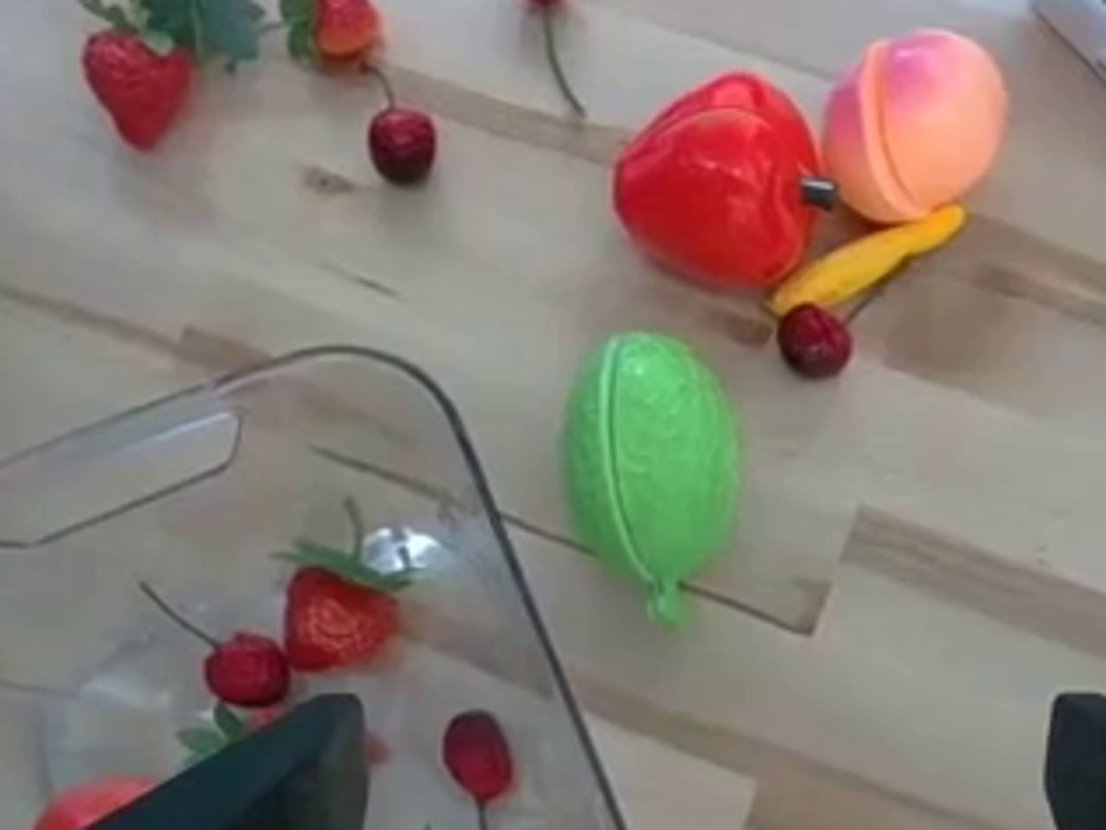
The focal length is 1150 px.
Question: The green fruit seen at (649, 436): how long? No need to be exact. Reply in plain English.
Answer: About 0.07 meters.

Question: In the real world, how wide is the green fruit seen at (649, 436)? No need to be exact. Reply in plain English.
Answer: 0.05 meters

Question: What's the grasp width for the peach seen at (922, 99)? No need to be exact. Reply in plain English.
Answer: The peach seen at (922, 99): about 0.06 meters.

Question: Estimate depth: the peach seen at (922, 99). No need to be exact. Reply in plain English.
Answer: I'd say 0.33 meters.

